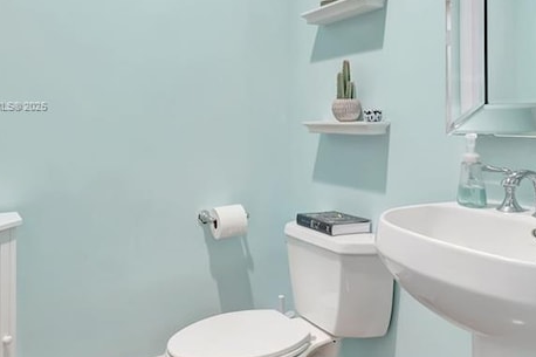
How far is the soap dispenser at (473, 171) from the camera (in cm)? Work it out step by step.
Edges: (472, 134), (471, 208)
Physical size ≈ 18.9 cm
Apparent size = sqrt((472 - 471)^2 + (208 - 134)^2) = 74 px
Focal length ≈ 530 px
Distance = focal length * physical size / apparent size = 530 * 18.9 / 74 = 135.4 cm
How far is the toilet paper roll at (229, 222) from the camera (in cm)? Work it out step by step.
Edges: (211, 226), (248, 226)
Physical size ≈ 14.1 cm
Apparent size = 248 - 211 = 37 px
Distance = focal length * physical size / apparent size = 530 * 14.1 / 37 = 202.0 cm
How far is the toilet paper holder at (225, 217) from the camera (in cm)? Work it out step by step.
Edges: (197, 216), (248, 216)
Physical size ≈ 19.6 cm
Apparent size = 248 - 197 = 51 px
Distance = focal length * physical size / apparent size = 530 * 19.6 / 51 = 203.7 cm
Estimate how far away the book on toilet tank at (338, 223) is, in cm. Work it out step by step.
Edges: (295, 223), (371, 223)
Physical size ≈ 25.3 cm
Apparent size = 371 - 295 = 76 px
Distance = focal length * physical size / apparent size = 530 * 25.3 / 76 = 176.4 cm
